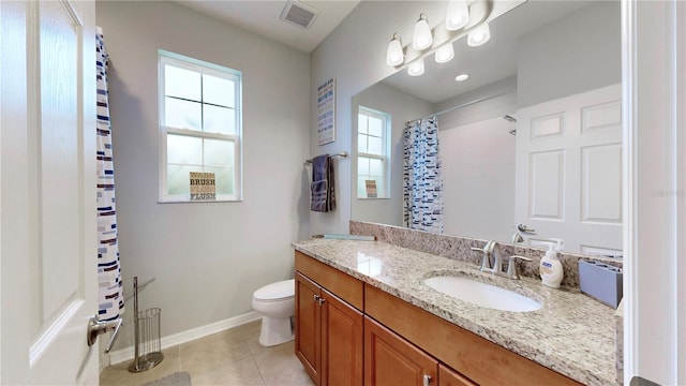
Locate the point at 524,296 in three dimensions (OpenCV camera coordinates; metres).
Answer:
(0.69, 0.39, 0.93)

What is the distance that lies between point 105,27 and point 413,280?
101 inches

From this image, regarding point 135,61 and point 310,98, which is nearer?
point 135,61

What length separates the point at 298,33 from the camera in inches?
91.6

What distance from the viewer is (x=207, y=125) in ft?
7.23

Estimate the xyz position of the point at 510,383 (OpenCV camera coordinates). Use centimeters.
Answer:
(42, 48, 62)

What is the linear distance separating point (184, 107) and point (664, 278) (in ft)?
8.71

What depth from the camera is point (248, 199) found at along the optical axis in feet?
7.60

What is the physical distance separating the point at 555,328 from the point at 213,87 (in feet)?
8.86

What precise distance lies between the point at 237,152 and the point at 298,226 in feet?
3.11

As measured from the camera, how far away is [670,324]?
1.03 feet

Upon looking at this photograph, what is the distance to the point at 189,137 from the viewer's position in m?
2.12

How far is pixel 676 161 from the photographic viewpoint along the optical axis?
1.03 feet

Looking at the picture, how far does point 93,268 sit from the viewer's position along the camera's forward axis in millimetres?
686

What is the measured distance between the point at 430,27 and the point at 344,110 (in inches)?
34.5

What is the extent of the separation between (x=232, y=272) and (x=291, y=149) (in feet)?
4.27

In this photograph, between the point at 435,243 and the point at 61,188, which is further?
the point at 435,243

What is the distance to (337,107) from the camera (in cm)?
222

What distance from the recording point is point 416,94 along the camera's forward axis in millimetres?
1600

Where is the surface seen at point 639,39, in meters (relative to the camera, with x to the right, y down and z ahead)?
(0.41, -0.21, 0.34)

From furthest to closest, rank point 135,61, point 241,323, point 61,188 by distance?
point 241,323 → point 135,61 → point 61,188

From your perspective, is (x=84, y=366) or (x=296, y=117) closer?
(x=84, y=366)

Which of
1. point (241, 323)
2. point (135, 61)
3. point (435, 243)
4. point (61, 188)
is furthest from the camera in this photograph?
point (241, 323)
